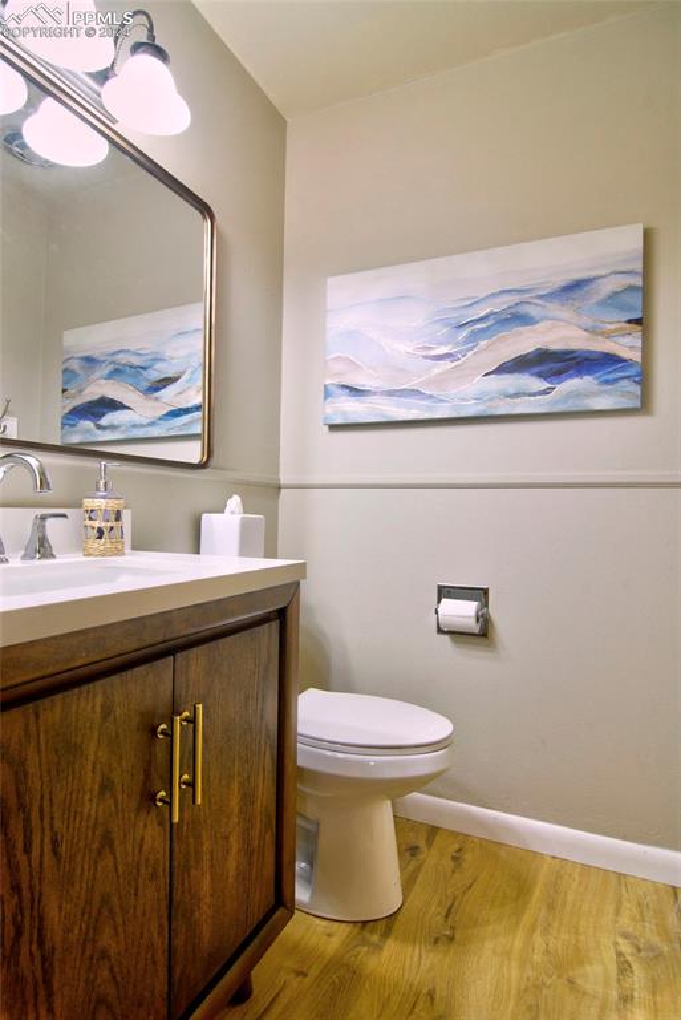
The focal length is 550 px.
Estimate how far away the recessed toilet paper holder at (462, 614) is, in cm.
168.0
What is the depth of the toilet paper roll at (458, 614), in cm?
163.3
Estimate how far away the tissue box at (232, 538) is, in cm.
150.5
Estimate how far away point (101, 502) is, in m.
1.134
